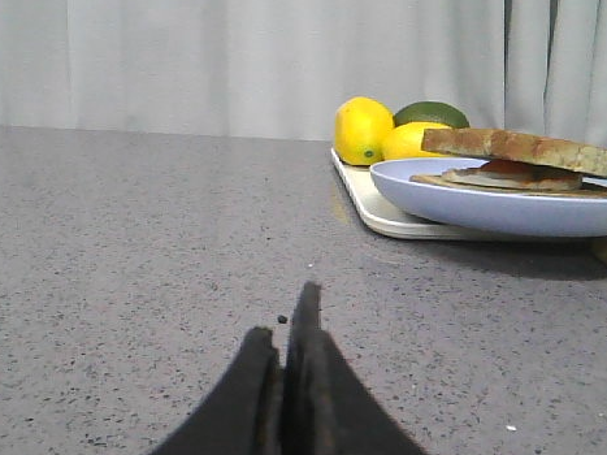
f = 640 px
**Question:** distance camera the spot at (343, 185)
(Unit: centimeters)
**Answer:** 61 centimeters

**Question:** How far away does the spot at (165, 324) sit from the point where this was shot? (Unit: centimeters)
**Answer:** 33 centimeters

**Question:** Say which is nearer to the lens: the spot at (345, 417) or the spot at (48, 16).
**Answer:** the spot at (345, 417)

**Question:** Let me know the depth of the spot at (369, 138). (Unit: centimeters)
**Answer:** 64 centimeters

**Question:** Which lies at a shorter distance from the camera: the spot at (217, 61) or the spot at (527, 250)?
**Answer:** the spot at (527, 250)

